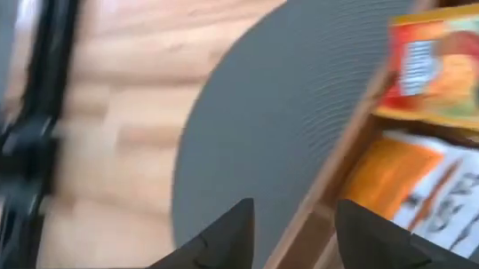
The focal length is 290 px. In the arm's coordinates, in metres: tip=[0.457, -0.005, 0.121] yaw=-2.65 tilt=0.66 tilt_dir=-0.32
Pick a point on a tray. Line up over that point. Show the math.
Tray: at (322, 193)
Going straight down, the gripper lands at: (363, 201)
Error right in the image ≈ -0.017 m
Error up in the image ≈ 0.006 m
Image right, in the arm's axes = (cos(yaw), sin(yaw)) = (cos(-2.65), sin(-2.65)) = (-0.882, -0.472)
Image up, in the arm's axes = (-sin(yaw), cos(yaw)) = (0.472, -0.882)
Move = error right × image right + error up × image up = -0.017 × (-0.882, -0.472) + 0.006 × (0.472, -0.882) = (0.018, 0.003) m
Goal = tip + move = (0.457, -0.005) + (0.018, 0.003) = (0.475, -0.002) m
Length of the move = √(0.018² + 0.003²) = 0.018 m
Lined up before the move (within 0.02 m)? 0.018 < 0.02, so yes
